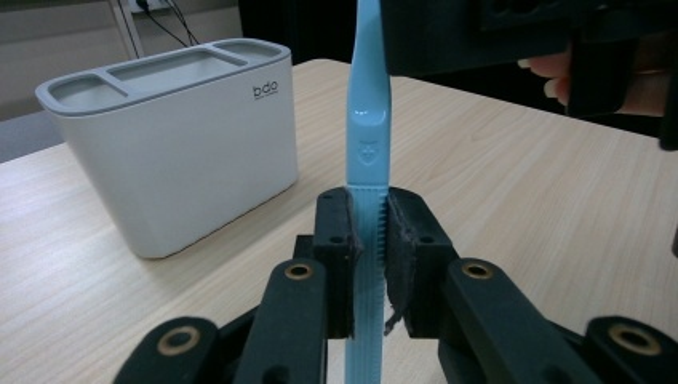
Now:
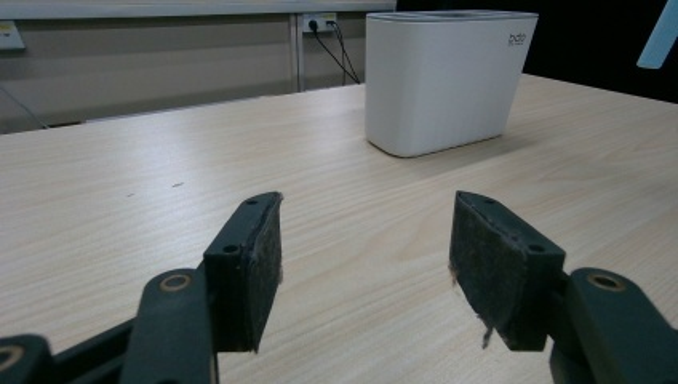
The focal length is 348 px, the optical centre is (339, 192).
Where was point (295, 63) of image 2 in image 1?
[131, 50]
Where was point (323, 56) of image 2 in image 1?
[165, 39]
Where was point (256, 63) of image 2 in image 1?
[78, 57]
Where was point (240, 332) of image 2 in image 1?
on the gripper
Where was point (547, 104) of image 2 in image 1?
hidden
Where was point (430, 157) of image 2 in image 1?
[198, 246]
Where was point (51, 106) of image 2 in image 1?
out of view
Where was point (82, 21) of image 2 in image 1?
out of view
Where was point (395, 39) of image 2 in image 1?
[69, 131]
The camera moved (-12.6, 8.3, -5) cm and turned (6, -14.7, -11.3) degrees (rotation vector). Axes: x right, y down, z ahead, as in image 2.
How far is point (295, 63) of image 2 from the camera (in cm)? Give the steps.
Match in image 1: (131, 50)
Lens distortion: small
Corrected for the turn = (131, 50) rotated by (-6, 14.7, 11.3) degrees = (266, 78)
Parallax in x = 266 - 295 = -29 px
Pixels from centre = 266 - 339 = -73 px
Depth = (focal length * move right - pixels from centre * move ahead) / parallax = (348 * (-12.6) - (-73) * (-5)) / (-29) = (-4384.8 - 365) / (-29) = -4749.8 / (-29) = 163.8 cm
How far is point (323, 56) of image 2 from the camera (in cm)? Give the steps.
Match in image 1: (165, 39)
Lens distortion: small
Corrected for the turn = (165, 39) rotated by (-6, 14.7, 11.3) degrees = (295, 71)
Parallax in x = 295 - 323 = -28 px
Pixels from centre = 295 - 339 = -44 px
Depth = (focal length * move right - pixels from centre * move ahead) / parallax = (348 * (-12.6) - (-44) * (-5)) / (-28) = (-4384.8 - 220) / (-28) = -4604.8 / (-28) = 164.5 cm
